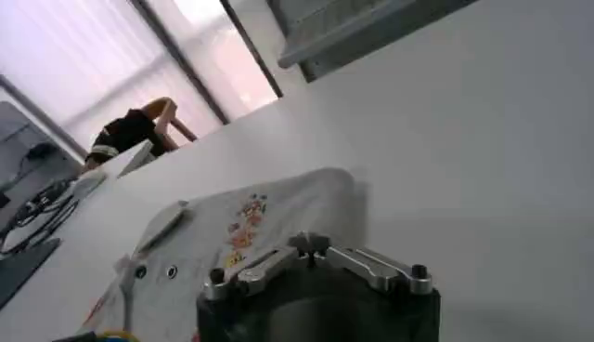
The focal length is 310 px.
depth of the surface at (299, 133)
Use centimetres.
43.9 cm.

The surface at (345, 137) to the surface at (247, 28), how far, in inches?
54.5 in.

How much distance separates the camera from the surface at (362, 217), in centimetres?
26.0 cm.

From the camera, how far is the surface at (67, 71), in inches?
76.1 in.

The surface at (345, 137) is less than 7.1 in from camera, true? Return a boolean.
False

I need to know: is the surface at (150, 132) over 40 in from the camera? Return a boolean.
True

